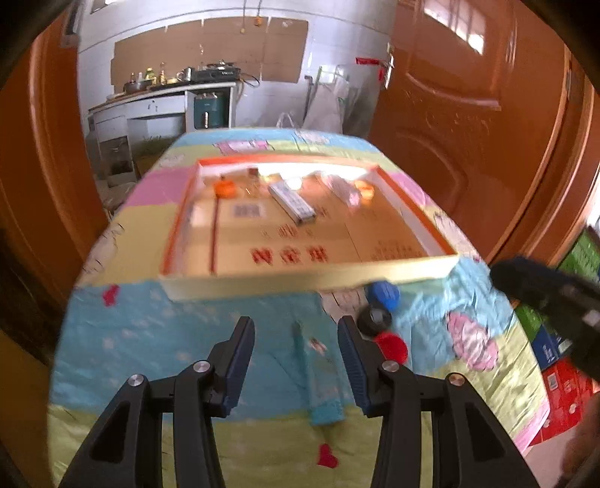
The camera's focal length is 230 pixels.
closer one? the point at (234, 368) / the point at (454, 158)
The point at (234, 368).
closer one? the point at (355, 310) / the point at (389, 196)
The point at (355, 310).
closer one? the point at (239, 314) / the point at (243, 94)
The point at (239, 314).
